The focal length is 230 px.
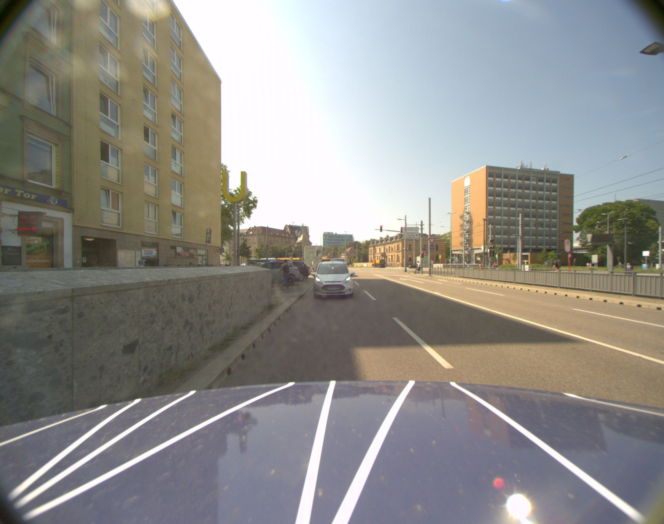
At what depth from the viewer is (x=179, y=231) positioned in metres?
20.2

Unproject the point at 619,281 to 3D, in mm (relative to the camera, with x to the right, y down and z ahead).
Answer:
(11230, 672, 9146)

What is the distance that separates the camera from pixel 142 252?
638 inches

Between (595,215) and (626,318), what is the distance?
96.1 m

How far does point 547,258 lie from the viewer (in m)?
64.6

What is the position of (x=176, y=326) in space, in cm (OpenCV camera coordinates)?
(-206, 82, 307)

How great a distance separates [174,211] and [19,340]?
21.6 metres

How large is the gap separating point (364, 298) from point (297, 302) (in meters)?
2.98

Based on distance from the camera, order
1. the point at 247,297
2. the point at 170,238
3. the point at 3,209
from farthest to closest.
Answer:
1. the point at 170,238
2. the point at 3,209
3. the point at 247,297

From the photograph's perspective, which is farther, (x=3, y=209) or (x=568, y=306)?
(x=3, y=209)

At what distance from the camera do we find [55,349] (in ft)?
5.63

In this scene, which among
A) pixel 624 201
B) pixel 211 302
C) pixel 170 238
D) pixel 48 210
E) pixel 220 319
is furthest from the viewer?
pixel 624 201

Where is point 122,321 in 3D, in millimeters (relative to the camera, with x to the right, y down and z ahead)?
(-2047, 549, 2262)

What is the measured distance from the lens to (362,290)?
1318 cm

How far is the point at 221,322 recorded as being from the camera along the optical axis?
168 inches

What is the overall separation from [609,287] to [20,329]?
15.5 meters

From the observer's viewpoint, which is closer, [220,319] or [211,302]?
[211,302]

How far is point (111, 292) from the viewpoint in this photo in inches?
97.1

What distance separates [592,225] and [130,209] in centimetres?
10657

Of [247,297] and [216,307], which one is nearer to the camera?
[216,307]

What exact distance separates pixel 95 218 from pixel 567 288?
2465 centimetres

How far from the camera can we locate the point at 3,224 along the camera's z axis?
9.41 m

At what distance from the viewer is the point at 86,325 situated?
1952mm
